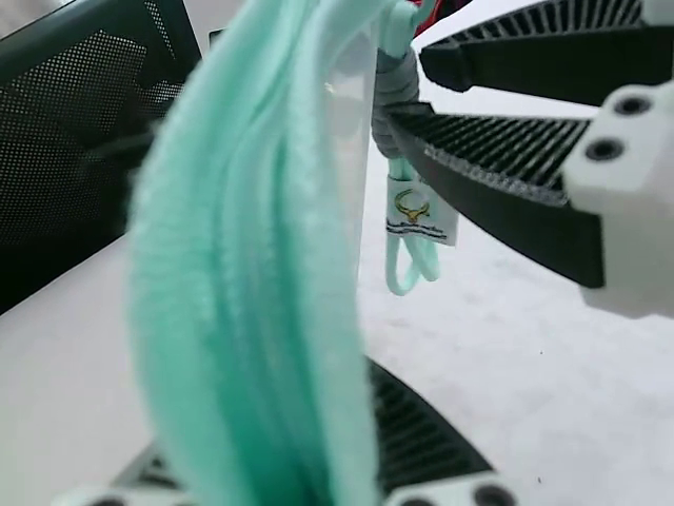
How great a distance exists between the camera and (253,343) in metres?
0.115

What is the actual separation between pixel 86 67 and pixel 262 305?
474 millimetres

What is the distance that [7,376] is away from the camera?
353 millimetres

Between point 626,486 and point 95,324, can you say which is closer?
point 626,486

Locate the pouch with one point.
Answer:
(253,264)

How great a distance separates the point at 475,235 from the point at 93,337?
27.9 centimetres

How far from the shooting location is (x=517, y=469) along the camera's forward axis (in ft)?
0.670

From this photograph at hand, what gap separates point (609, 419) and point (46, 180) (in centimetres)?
55.0

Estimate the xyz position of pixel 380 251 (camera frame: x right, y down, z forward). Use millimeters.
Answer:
(28, -3, 311)

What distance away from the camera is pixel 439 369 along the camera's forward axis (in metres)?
0.245

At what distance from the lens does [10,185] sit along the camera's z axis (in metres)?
0.492

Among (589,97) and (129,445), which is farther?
(129,445)

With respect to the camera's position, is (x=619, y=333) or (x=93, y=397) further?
(x=93, y=397)

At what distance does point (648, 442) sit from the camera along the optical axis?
0.195m

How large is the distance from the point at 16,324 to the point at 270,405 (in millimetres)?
371

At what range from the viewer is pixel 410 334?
26.3cm

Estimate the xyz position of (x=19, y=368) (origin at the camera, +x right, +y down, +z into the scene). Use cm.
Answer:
(-23.7, 8.4, 35.5)

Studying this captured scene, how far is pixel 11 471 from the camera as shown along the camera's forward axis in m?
0.294
